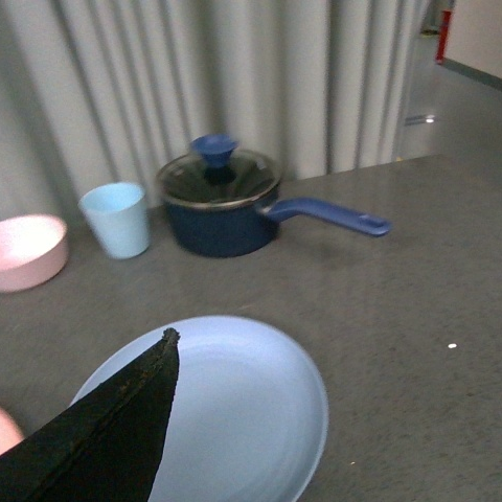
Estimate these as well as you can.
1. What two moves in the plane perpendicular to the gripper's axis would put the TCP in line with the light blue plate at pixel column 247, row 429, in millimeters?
Left by 67 millimeters, down by 243 millimeters.
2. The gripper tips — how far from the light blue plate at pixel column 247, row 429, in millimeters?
Approx. 300 millimeters.
